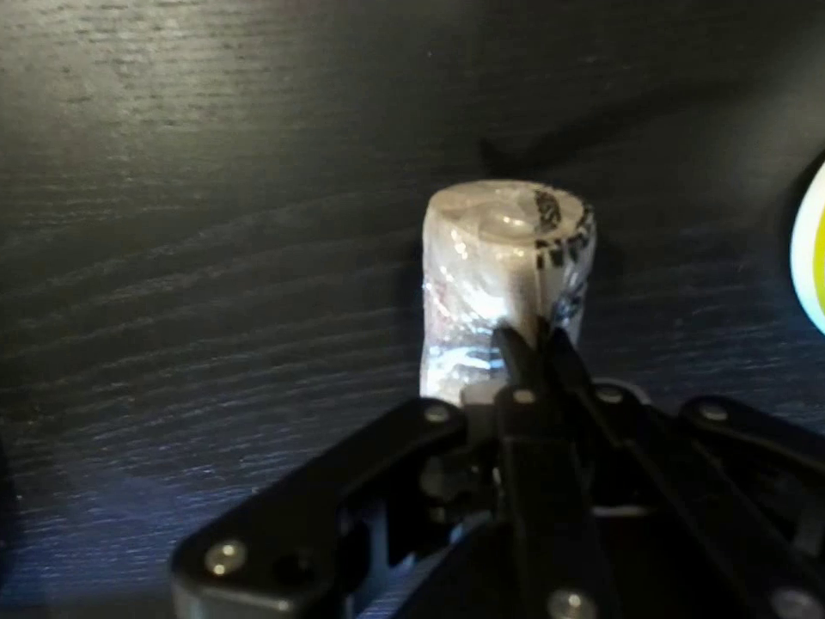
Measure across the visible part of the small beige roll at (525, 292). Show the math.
Real size ≈ 4.7 cm
Opposite edges: (423, 291), (583, 293)
Size in pixels = √((583 - 423)² + (293 - 291)²) = 160 px
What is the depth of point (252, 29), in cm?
22.0
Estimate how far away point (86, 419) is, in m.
0.255
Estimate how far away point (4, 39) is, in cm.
21.8
